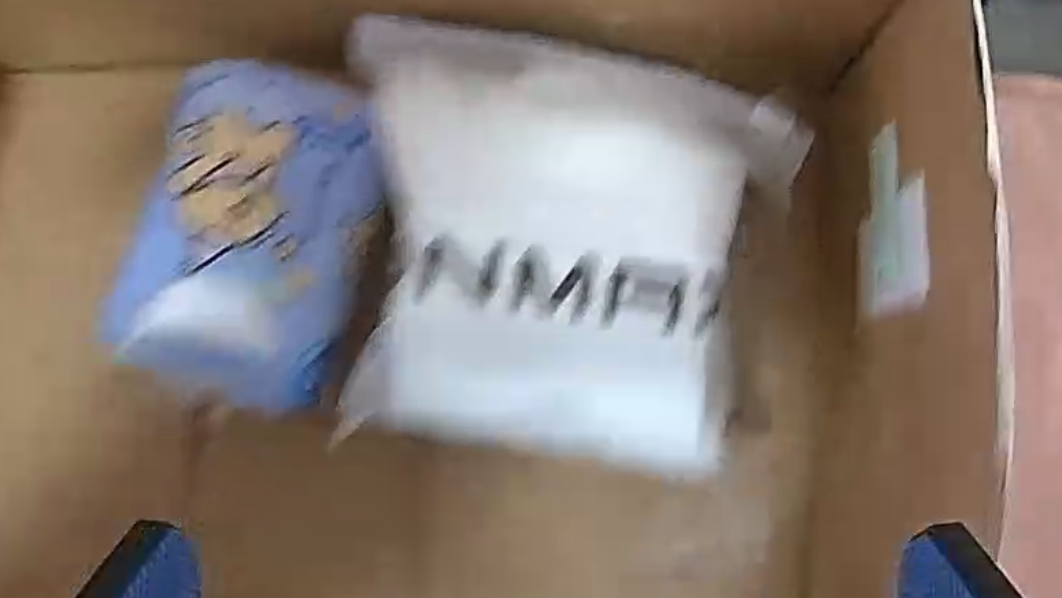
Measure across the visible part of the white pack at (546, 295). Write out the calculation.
Real size ≈ 10.3 cm
Opposite edges: (522, 449), (587, 47)
Size in pixels = √((587 - 522)² + (449 - 47)²) = 407 px
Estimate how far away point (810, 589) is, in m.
0.227
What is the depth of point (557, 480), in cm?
24.2
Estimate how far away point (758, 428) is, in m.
0.241
